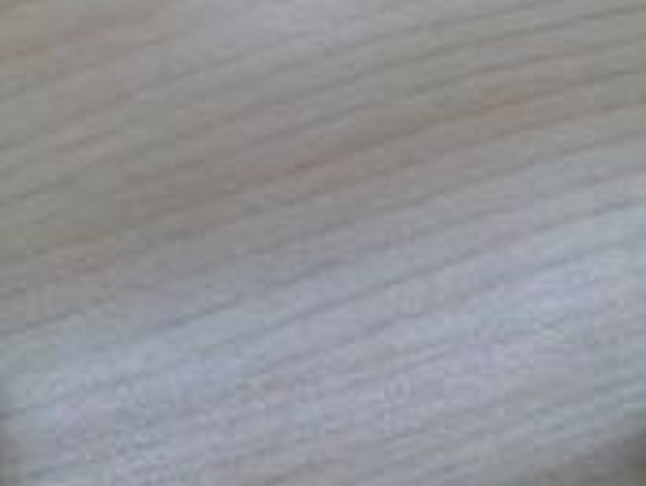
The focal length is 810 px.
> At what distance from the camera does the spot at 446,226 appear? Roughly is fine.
About 11cm
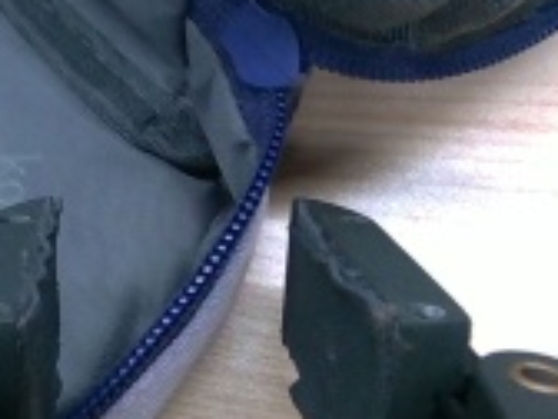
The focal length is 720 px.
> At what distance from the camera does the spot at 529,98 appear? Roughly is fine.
About 15cm
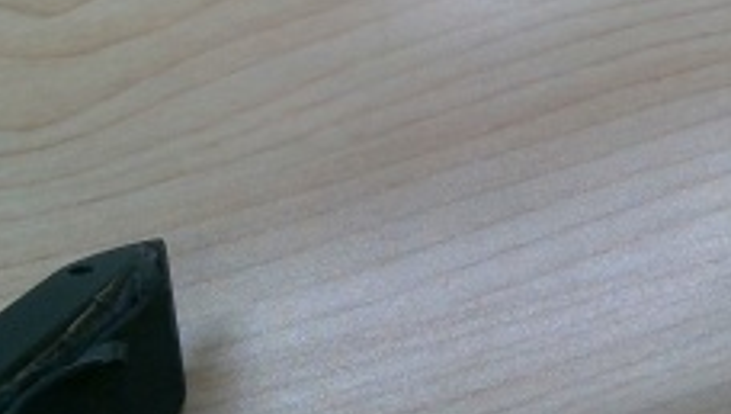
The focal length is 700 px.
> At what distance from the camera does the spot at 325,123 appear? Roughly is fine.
About 12cm
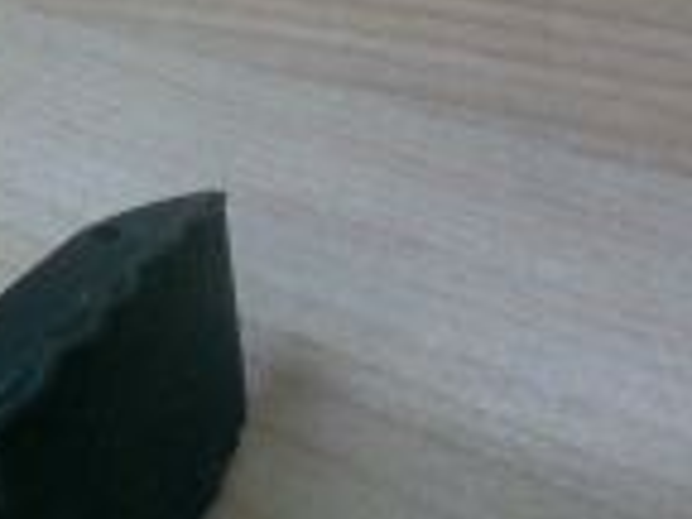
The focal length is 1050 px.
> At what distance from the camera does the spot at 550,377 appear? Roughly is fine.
About 10cm
